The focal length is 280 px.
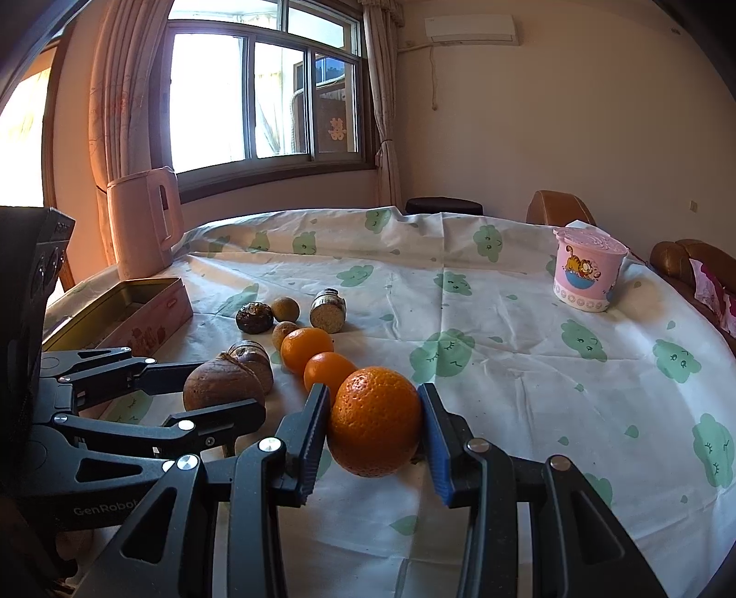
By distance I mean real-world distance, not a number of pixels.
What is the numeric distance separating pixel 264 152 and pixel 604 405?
1838mm

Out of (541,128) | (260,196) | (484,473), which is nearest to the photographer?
(484,473)

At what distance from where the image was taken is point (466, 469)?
6.6 centimetres

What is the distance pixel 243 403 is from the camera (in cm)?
12.1

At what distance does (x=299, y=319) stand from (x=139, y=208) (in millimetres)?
440

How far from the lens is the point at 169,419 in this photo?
0.294 ft

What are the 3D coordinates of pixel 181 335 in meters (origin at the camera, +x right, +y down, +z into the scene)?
(-0.198, 0.035, 0.251)

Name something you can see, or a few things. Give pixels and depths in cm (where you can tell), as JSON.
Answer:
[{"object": "open pink tin box", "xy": [136, 308]}, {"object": "pink cartoon-cat cup", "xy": [587, 272], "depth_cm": 24.9}, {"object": "pink jug", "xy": [141, 223], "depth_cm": 40.5}]

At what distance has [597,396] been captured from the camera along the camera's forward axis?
0.153m

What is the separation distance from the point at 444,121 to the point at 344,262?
7.711 ft

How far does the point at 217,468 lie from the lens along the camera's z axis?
0.064 m

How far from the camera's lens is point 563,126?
1530 mm

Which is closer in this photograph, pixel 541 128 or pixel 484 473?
pixel 484 473

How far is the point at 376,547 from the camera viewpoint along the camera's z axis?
0.090 metres

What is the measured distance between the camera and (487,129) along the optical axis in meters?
1.908

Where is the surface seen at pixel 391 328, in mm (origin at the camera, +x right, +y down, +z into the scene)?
(21, 26, 251)

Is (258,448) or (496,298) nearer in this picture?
(258,448)

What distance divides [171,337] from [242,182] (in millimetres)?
1327
